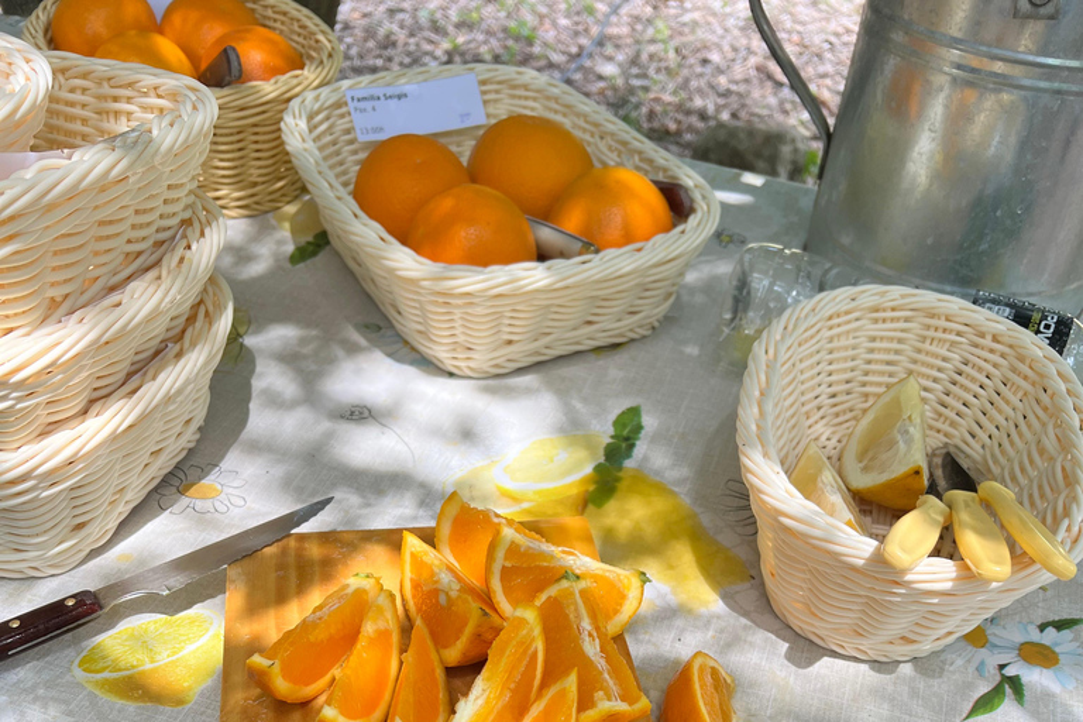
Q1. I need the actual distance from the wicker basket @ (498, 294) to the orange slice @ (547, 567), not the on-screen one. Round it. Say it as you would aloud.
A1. seventeen centimetres

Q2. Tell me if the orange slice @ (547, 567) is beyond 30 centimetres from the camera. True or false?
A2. true

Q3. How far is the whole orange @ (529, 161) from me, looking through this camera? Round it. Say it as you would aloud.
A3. eighty-one centimetres

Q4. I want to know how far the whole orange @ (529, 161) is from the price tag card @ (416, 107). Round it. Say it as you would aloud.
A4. twelve centimetres

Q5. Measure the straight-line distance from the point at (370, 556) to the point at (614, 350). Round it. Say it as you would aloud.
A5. twenty-three centimetres

